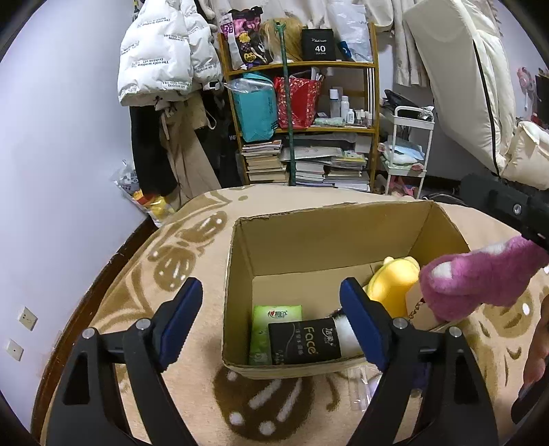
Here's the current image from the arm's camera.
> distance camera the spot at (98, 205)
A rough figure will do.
79 cm
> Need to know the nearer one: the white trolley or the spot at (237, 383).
The spot at (237, 383)
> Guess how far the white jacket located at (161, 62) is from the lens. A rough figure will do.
49 cm
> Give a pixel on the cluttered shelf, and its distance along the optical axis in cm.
(309, 120), 90 cm
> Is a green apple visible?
No
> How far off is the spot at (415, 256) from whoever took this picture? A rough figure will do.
25 cm
